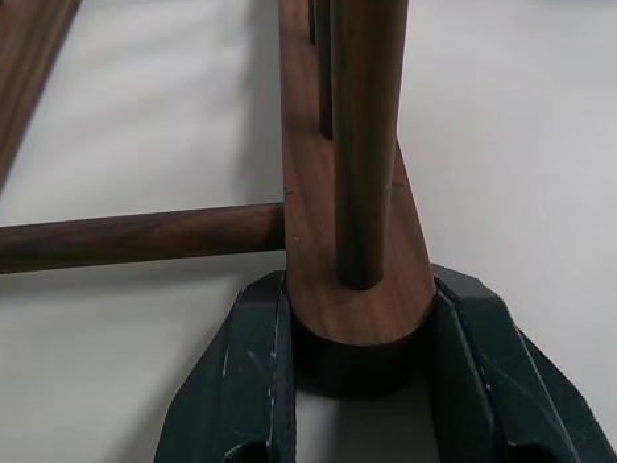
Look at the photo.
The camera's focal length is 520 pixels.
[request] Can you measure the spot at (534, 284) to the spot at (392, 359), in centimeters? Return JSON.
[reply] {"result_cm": 4.3}
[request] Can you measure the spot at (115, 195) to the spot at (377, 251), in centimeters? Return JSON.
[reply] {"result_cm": 8.1}
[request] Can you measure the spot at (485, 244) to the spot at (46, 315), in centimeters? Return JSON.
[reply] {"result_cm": 9.7}
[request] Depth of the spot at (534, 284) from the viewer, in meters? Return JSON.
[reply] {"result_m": 0.105}
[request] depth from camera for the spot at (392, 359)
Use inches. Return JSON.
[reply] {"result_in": 3.1}
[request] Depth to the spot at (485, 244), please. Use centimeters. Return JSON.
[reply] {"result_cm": 11.3}
